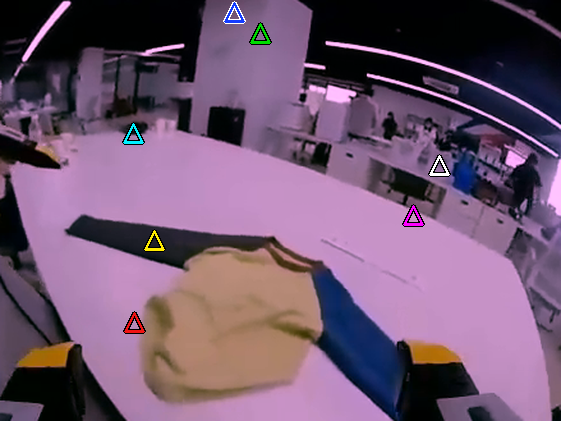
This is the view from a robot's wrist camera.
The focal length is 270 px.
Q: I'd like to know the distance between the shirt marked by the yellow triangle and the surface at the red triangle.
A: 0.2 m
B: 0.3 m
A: A
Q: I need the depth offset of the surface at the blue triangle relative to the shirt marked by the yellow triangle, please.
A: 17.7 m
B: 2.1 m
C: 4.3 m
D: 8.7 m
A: B
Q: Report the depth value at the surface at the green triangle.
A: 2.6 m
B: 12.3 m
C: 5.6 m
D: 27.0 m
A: A
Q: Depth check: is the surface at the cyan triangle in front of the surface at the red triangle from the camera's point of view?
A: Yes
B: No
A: B
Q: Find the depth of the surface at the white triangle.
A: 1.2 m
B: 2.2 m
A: B
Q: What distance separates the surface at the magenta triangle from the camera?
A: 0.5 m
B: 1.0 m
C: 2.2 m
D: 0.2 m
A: B
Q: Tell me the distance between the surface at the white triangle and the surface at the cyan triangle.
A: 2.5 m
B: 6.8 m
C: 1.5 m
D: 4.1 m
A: A
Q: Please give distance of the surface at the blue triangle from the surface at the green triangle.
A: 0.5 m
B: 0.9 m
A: A
